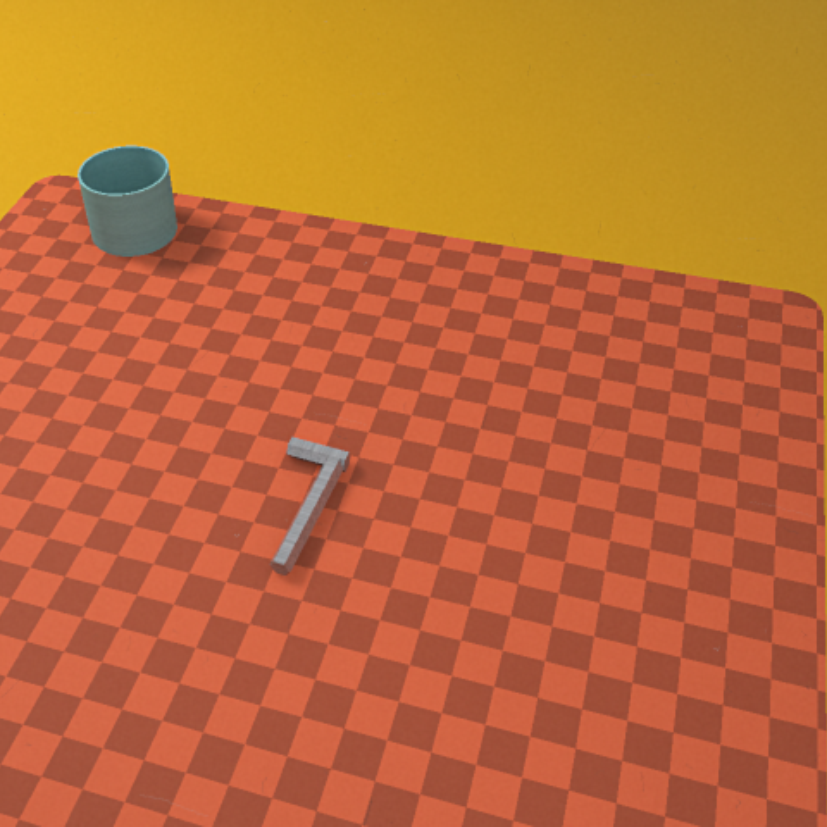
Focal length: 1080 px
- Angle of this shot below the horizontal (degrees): 45
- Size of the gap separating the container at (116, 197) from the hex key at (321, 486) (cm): 14.8
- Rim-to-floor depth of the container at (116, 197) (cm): 3.0
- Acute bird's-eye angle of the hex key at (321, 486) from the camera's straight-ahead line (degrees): 17
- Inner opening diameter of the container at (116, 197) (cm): 4.0
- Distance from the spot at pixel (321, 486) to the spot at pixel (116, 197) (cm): 18.2
